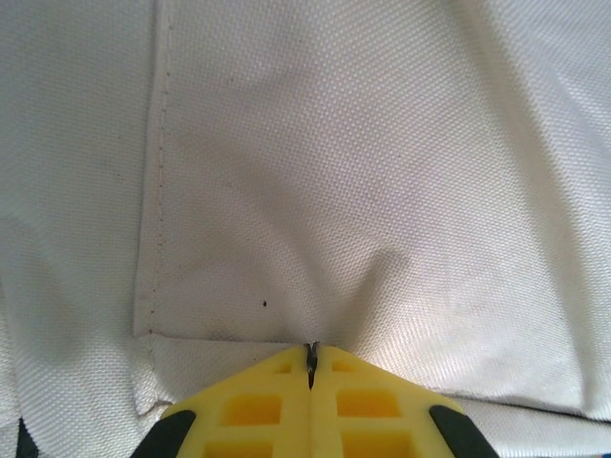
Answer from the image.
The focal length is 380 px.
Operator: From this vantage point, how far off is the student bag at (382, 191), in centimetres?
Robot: approximately 8.6 cm
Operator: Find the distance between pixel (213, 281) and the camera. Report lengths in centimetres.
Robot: approximately 9.2 cm
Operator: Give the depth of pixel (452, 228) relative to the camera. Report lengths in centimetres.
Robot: approximately 9.2 cm
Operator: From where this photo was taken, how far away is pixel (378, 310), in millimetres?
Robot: approximately 94 mm
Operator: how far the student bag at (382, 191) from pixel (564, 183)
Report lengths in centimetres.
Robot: approximately 4.5 cm
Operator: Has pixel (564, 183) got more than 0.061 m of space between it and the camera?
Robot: yes
